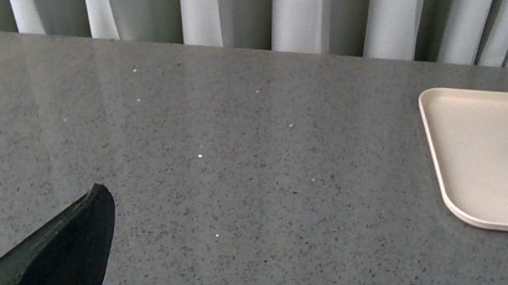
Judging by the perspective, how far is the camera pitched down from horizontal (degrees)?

36

